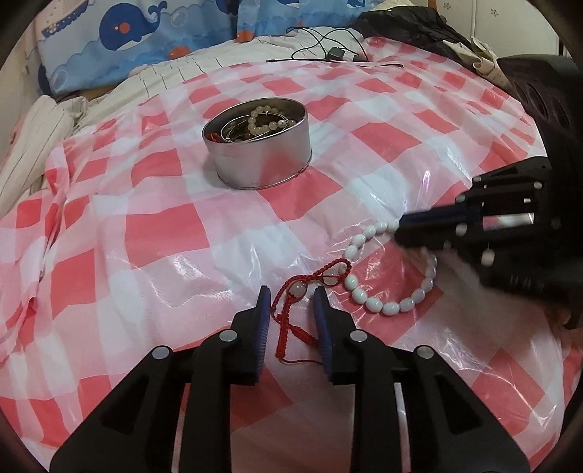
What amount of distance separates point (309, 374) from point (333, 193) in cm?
12.7

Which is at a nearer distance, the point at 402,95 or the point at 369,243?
the point at 369,243

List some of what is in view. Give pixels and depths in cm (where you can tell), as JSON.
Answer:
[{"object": "round metal tin", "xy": [254, 167], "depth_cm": 17.4}, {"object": "dark garment", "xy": [411, 26]}, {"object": "red-and-white checked plastic sheet", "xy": [164, 233], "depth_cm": 13.7}, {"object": "white oval-bead bracelet", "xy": [390, 309]}, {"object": "red cord bracelet", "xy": [321, 271]}, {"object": "charger", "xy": [335, 54], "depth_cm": 49.6}]

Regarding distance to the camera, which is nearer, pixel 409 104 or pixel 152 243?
pixel 152 243

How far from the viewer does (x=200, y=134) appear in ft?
0.81

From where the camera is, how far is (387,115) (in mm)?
220

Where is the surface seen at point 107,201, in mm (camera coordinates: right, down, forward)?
(-163, -32, 150)

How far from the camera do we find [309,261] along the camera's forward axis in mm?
135

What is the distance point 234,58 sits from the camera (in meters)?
0.48

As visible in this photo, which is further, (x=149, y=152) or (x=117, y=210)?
(x=149, y=152)

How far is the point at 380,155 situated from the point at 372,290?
126 mm

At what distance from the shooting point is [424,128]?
8.10 inches

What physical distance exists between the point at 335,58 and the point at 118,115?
0.59 m

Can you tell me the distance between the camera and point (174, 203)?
0.16 m

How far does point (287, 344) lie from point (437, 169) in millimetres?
192

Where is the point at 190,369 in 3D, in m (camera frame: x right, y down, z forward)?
(-0.035, 0.046, 0.063)

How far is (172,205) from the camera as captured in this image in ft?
0.53

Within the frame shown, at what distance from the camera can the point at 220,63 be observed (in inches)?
18.51
